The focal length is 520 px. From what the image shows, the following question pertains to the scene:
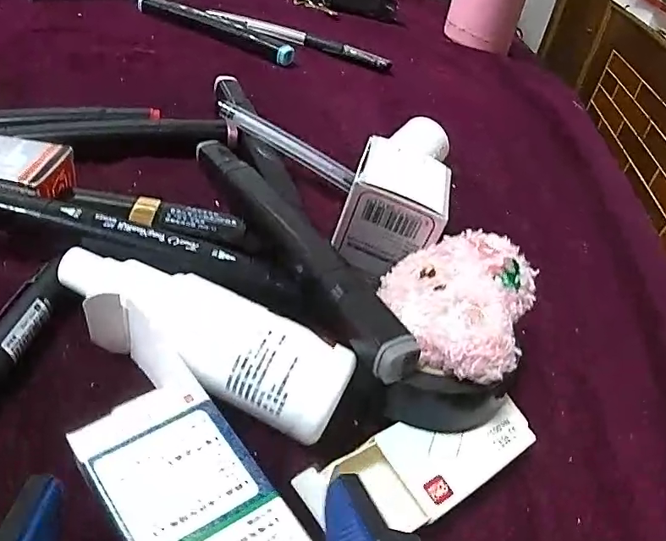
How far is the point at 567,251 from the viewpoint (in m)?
0.270

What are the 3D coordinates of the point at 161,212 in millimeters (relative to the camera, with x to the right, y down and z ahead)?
(-61, -22, 181)

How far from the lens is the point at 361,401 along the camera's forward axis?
16.3 centimetres

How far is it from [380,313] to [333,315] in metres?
0.015

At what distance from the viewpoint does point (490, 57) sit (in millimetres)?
457

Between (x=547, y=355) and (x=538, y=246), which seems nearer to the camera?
(x=547, y=355)

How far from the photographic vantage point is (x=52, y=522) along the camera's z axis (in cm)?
8.5

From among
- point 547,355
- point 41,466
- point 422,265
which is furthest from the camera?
point 547,355

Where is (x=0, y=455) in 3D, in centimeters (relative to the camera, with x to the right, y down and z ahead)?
(-9.3, 5.2, 12.0)

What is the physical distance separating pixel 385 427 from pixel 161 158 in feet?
0.515

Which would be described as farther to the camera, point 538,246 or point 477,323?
point 538,246

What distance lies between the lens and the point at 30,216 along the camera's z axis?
0.159 metres

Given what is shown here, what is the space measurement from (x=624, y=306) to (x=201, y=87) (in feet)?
0.869

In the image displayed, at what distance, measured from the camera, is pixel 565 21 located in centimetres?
132.8

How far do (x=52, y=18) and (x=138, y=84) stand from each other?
0.153m

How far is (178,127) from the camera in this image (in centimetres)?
23.0

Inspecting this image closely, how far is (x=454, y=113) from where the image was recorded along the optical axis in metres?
0.346

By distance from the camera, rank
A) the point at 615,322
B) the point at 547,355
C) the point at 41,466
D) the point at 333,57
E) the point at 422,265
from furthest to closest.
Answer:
1. the point at 333,57
2. the point at 615,322
3. the point at 547,355
4. the point at 422,265
5. the point at 41,466

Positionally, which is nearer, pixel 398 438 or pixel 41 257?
pixel 398 438

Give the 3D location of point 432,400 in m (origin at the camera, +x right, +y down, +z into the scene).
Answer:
(0.030, 0.036, 0.148)

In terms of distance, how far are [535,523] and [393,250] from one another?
108mm

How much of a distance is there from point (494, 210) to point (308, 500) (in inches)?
7.73

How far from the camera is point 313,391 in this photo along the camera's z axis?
13.5 cm
